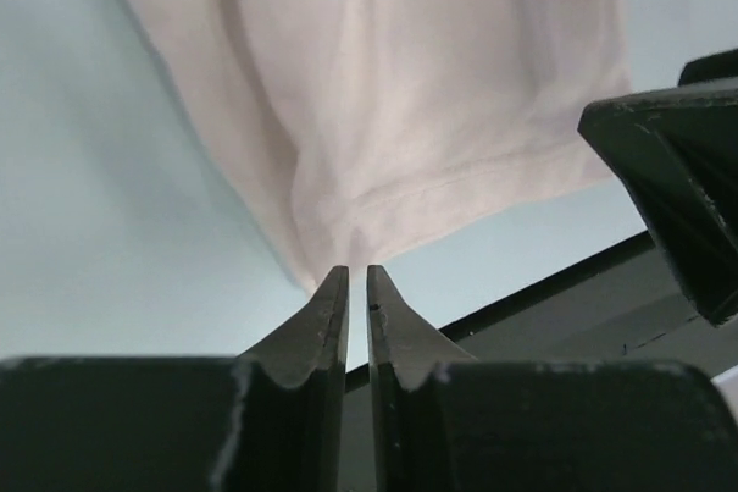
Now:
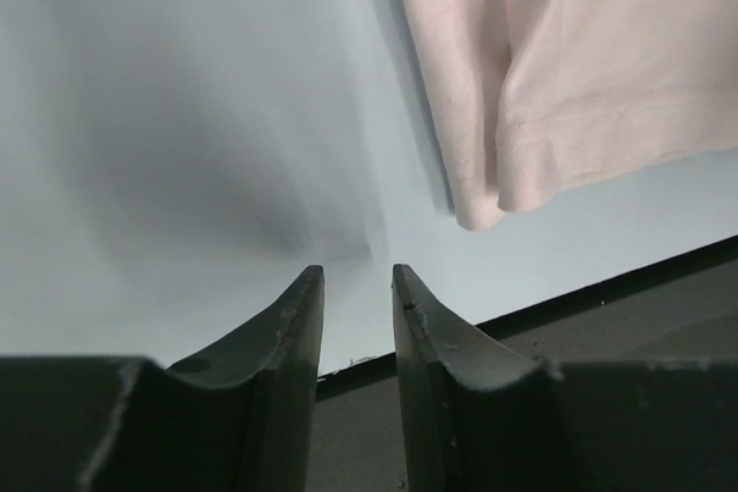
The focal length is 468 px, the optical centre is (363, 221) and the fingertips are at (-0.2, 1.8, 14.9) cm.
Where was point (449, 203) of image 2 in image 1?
[279, 267]
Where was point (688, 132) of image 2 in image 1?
[497, 194]
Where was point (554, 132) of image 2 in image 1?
[364, 215]
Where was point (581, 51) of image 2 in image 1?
[368, 150]
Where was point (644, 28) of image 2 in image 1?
[425, 124]
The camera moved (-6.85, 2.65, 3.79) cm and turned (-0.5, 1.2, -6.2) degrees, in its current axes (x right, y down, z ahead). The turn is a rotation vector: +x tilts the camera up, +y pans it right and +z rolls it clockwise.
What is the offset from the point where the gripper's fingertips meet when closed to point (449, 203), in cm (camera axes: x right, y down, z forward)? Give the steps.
In image 1: (279, 267)
Lens distortion: small
Without the rotation = (279, 267) rotated by (0.5, -1.2, 6.2) degrees = (265, 253)
Parallax in x = 265 - 449 = -184 px
Pixels from centre = 265 - 363 = -98 px
Depth = (focal length × move right - pixels from centre × move ahead) / parallax = (468 × (-6.85) - (-98) × 3.79) / (-184) = (-3205.8 - (-371.42)) / (-184) = -2834.38 / (-184) = 15.4 cm
Right of the camera = (x - centre x) × depth / focal length = (449 - 363) × 15.4 / 468 = 2.8 cm
Down from the camera = (y - centre y) × depth / focal length = (203 - 221) × 15.4 / 468 = -0.6 cm
Offset = (right, down, depth) - fingertips = (2.8, -0.6, 15.4) - (-0.2, 1.8, 14.9) = (3.0, -2.4, 0.5) cm
If I closed now, would that point be between the fingertips? no
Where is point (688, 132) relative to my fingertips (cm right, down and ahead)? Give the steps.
In image 1: (497, 194)
Lens distortion: small
Without the rotation = (497, 194) rotated by (0.5, -1.2, 6.2) degrees = (489, 204)
Parallax in x = 489 - 688 = -199 px
Pixels from centre = 489 - 363 = 126 px
Depth = (focal length × move right - pixels from centre × move ahead) / parallax = (468 × (-6.85) - 126 × 3.79) / (-199) = (-3205.8 - 477.54) / (-199) = -3683.34 / (-199) = 18.5 cm
Right of the camera ≈ 13.1 cm
Down from the camera ≈ -3.6 cm
Offset = (right, down, depth) - fingertips = (13.1, -3.6, 18.5) - (-0.2, 1.8, 14.9) = (13.3, -5.4, 3.6) cm
If I closed now, would that point be between the fingertips? no
